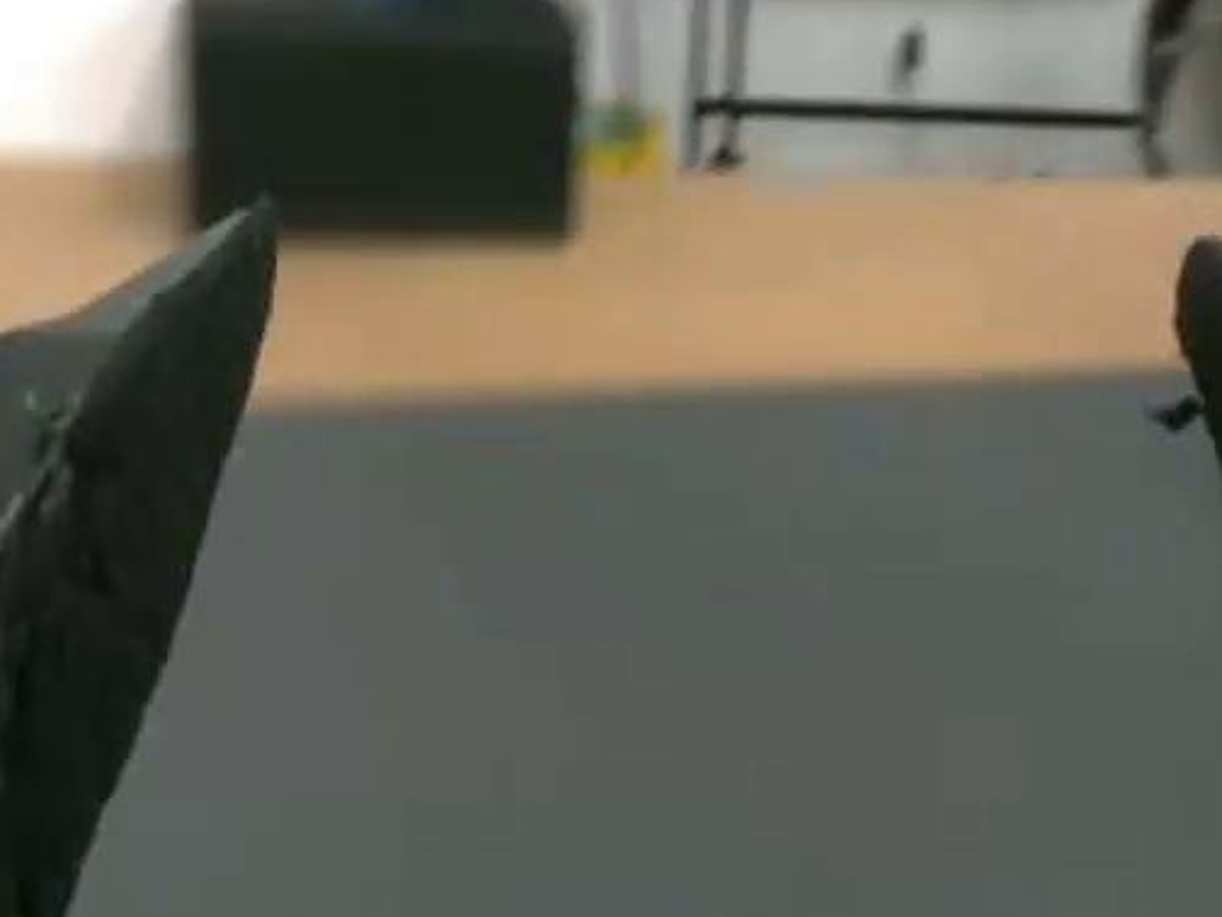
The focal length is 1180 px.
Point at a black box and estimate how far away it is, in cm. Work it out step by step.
Location: (393, 95)
Endpoints: (189, 84), (576, 107)
Size in the image = √((576 − 189)² + (107 − 84)²) = 388 px
Real size ≈ 19.4 cm
Distance from the camera = focal length × real size / size in the image = 1180 × 19.4 / 388 = 59.0 cm
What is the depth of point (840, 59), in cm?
318.6
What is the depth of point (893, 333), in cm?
57.2
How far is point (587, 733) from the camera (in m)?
0.327
